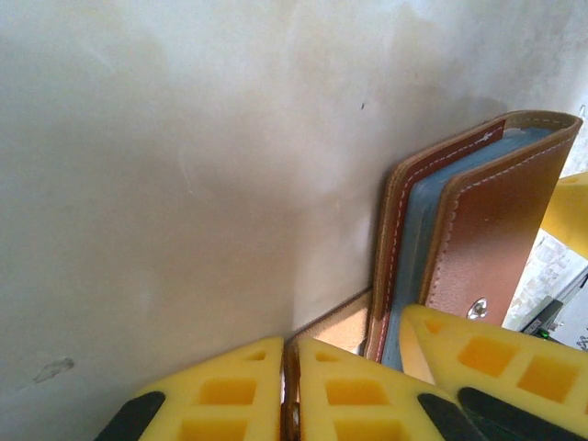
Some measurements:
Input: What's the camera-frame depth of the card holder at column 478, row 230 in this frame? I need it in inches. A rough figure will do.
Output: 4 in
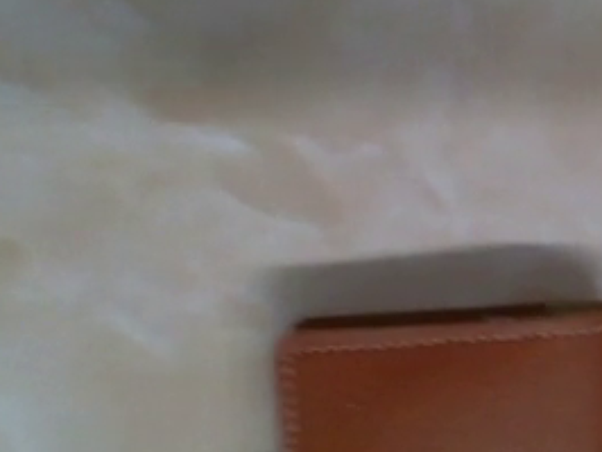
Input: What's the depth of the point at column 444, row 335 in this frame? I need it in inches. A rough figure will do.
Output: 7 in
